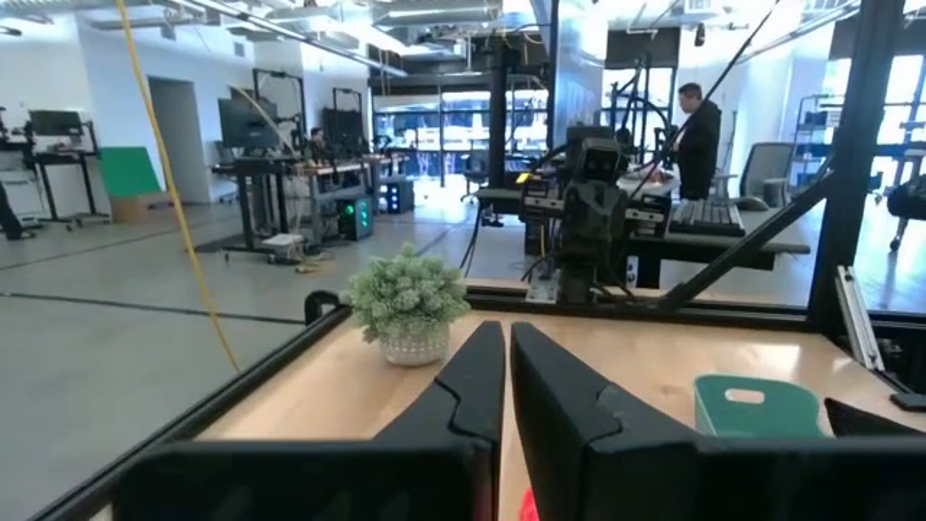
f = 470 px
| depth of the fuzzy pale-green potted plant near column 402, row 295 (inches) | 21.2 |
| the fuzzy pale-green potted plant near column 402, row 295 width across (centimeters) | 13.0 |
